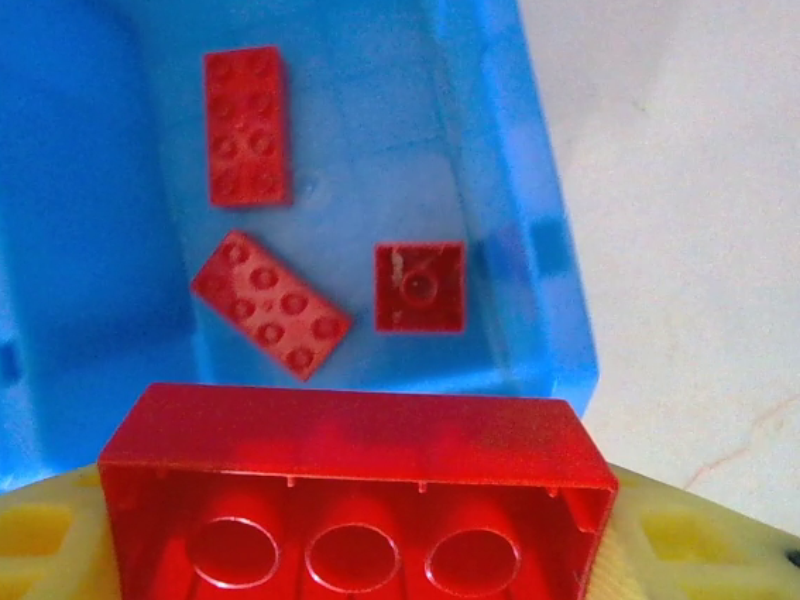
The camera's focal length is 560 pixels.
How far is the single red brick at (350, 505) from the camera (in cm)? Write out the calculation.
Real size ≈ 6.6 cm
Endpoints: (106, 505), (613, 505)
Size in pixels = 613 - 106 = 507 px
Distance = focal length · real size / size in pixels = 560 · 6.6 / 507 = 7.3 cm
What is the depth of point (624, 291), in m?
0.229
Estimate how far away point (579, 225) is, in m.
0.231
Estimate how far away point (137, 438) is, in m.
0.074
